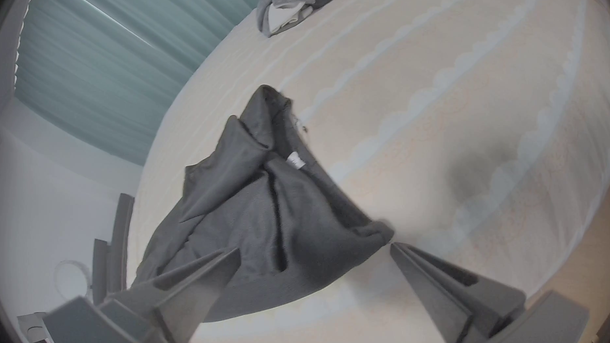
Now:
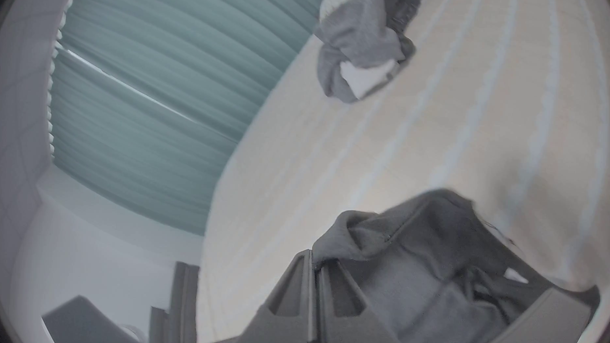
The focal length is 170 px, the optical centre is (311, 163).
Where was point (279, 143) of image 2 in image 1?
[217, 71]
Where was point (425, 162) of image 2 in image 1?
[281, 74]
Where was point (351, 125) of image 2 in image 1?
[260, 53]
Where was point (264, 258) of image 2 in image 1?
[176, 162]
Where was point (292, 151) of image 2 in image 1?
[221, 75]
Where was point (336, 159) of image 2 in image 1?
[239, 78]
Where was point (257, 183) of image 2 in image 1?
[191, 106]
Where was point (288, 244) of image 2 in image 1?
[192, 145]
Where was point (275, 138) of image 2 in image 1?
[217, 67]
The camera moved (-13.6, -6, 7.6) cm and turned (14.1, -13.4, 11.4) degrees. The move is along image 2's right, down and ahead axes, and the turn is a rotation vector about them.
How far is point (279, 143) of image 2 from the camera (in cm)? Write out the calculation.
Match in image 1: (217, 71)
Lens distortion: too large to triangulate
Depth ≈ 55.3 cm
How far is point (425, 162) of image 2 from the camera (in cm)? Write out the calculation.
Match in image 1: (281, 74)
Lens distortion: too large to triangulate
Depth ≈ 17.4 cm
